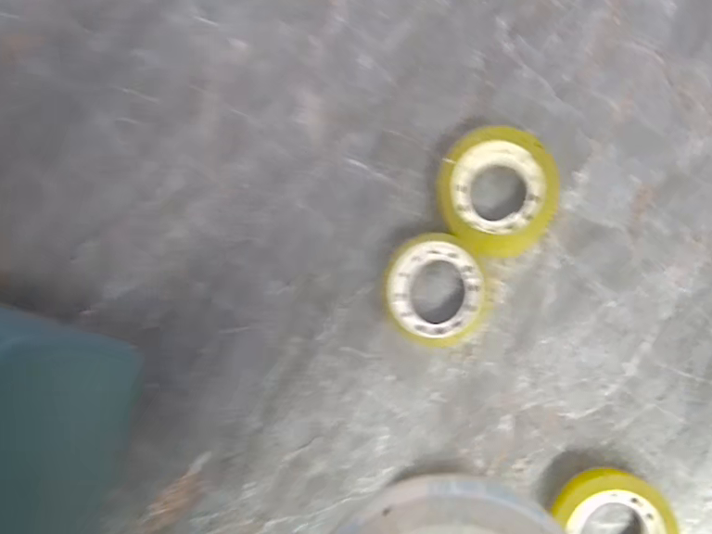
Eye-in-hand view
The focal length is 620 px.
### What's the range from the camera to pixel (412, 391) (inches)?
10.2

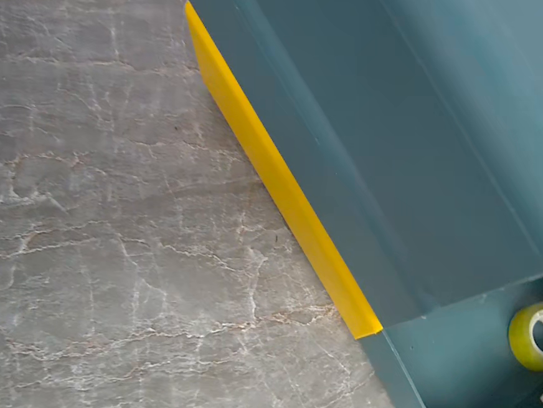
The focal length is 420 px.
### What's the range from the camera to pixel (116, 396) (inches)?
10.5

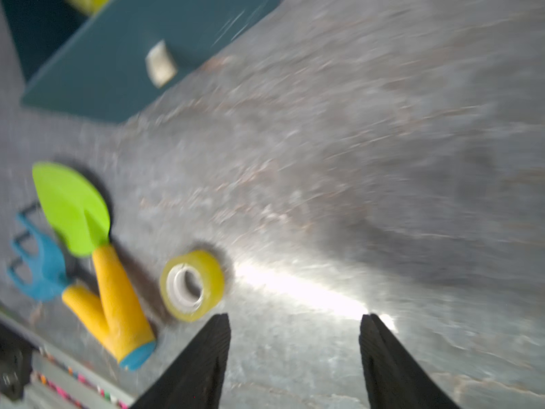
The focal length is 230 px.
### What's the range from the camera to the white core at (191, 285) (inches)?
8.1

